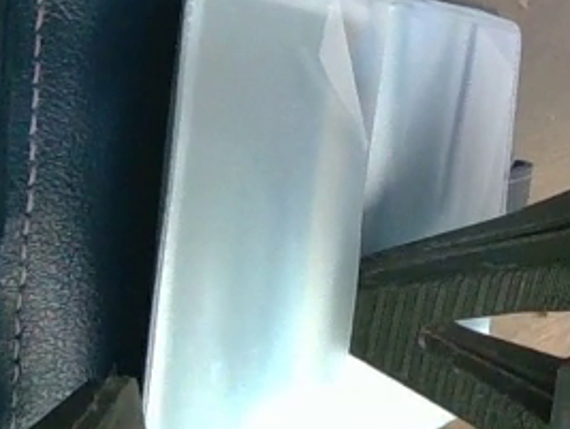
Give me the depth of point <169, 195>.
approximately 4.3 inches
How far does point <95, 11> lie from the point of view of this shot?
approximately 4.0 inches
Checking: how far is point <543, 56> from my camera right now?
approximately 10.7 inches
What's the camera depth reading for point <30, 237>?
approximately 4.0 inches
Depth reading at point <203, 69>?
approximately 4.3 inches
